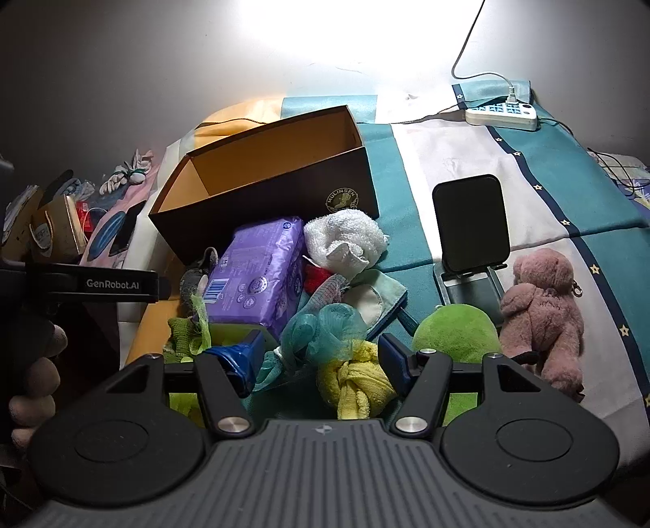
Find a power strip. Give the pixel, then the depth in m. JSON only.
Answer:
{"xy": [502, 114], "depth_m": 0.507}

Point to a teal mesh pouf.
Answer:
[321, 329]

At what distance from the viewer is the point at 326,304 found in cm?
27.1

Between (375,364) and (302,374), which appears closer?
(375,364)

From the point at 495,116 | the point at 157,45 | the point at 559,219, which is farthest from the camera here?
the point at 157,45

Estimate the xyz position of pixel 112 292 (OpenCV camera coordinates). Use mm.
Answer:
(-112, 15, 131)

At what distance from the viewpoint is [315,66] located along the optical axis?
2.049 ft

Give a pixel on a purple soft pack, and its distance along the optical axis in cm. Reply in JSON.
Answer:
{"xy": [260, 272], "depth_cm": 31.1}

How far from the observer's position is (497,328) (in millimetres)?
259

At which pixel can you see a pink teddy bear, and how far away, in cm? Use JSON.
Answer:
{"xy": [540, 313], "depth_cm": 22.1}

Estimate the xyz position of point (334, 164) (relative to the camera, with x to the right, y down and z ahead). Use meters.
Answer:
(0.011, -0.120, 0.352)

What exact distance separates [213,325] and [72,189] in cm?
92.1

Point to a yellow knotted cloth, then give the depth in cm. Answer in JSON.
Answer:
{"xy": [354, 386], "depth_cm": 23.3}

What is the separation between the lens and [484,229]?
0.820ft

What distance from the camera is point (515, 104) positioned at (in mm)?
519

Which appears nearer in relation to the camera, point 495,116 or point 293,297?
point 293,297

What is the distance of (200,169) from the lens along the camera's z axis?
547mm

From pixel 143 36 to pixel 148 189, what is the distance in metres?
0.461

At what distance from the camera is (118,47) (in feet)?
1.809

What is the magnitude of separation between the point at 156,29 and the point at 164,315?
75.2 cm

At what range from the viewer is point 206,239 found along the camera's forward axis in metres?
0.413

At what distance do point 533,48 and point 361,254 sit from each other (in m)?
0.745

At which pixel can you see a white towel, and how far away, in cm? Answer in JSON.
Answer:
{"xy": [345, 240], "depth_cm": 31.7}
